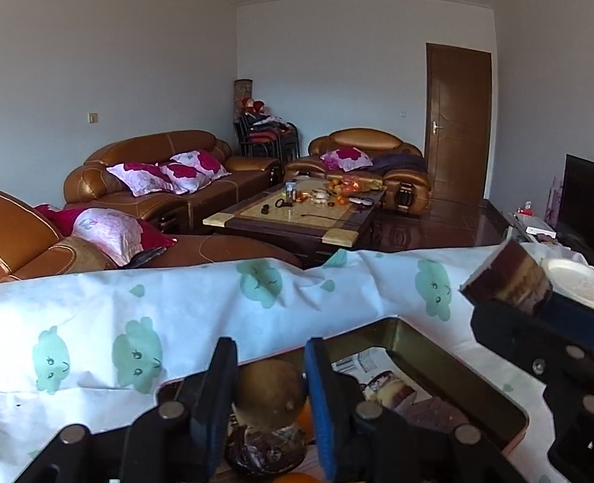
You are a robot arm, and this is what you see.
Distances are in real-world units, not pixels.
**Question:** From the spot at (286, 100), how far is the spot at (123, 372)? Use a full sentence.
**Answer:** In the real scene, the spot at (286, 100) and the spot at (123, 372) are separated by 14.7 feet, point to point.

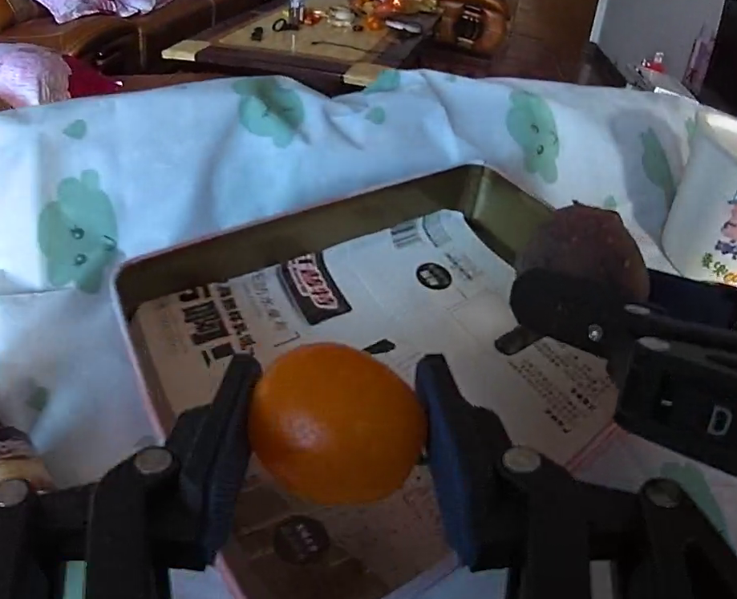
**Question:** From the spot at (473, 22), how far is the spot at (627, 70)? Use a full sentence.
**Answer:** In the real scene, the spot at (473, 22) and the spot at (627, 70) are separated by 4.2 feet, point to point.

